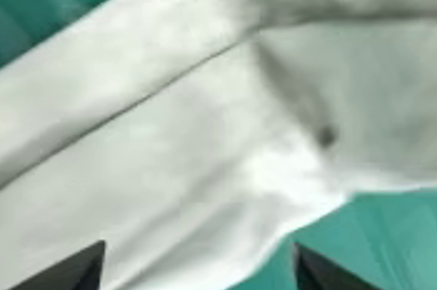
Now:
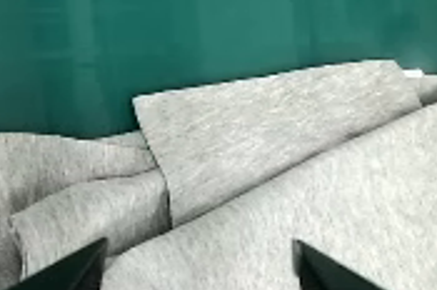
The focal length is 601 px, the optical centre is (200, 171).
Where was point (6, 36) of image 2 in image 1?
out of view
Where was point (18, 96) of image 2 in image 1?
out of view
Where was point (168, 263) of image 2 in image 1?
out of view
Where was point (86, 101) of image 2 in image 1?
out of view
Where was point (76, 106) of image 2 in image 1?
out of view
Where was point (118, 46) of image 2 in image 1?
out of view
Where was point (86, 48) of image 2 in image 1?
out of view
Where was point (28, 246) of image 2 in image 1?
out of view
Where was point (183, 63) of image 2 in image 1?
out of view
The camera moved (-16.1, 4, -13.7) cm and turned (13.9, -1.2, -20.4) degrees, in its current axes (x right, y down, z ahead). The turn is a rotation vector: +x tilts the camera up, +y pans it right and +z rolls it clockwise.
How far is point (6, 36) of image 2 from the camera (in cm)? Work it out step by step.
In image 1: out of view, so can't triangulate
Depth by eye ~ 29.0 cm
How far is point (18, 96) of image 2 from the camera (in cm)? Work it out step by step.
In image 1: out of view, so can't triangulate
Depth by eye ~ 29.0 cm
